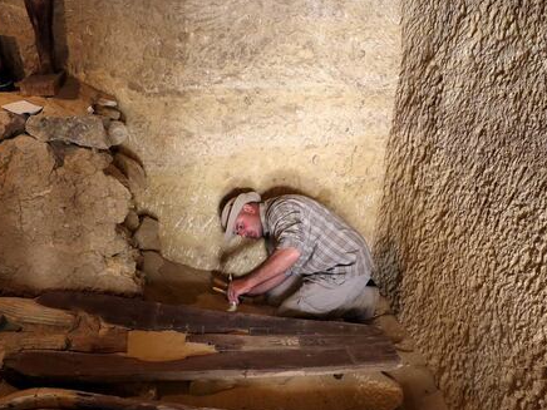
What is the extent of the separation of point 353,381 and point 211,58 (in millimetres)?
2484

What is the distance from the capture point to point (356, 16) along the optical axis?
3640 millimetres

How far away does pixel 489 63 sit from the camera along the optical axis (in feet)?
9.14

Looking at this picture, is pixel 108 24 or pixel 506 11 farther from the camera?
pixel 108 24

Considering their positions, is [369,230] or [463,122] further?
[369,230]

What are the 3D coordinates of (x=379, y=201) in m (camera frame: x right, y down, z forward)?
(0.84, -0.01, 4.05)

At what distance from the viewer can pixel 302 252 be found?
11.4 ft

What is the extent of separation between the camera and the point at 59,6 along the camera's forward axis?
3438mm

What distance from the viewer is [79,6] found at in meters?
3.44

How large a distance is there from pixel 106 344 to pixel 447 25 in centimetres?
286

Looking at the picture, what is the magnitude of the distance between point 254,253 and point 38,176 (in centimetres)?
187

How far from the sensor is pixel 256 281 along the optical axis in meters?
3.39

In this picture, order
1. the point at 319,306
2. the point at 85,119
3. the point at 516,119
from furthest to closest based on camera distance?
the point at 319,306, the point at 85,119, the point at 516,119

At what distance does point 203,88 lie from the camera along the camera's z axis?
3.61m

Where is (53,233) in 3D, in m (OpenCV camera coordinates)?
(-1.50, 0.19, 3.04)

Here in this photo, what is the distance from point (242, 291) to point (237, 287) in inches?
2.1

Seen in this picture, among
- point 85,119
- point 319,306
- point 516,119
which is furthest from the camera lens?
point 319,306

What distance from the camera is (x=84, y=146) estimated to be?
122 inches

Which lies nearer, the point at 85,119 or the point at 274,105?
the point at 85,119

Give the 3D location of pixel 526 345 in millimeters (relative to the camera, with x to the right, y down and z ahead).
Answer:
(1161, 668, 2337)

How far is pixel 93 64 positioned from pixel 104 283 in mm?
1671

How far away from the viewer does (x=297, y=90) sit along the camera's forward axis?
3.72 m

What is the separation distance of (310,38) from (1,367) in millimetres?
3009
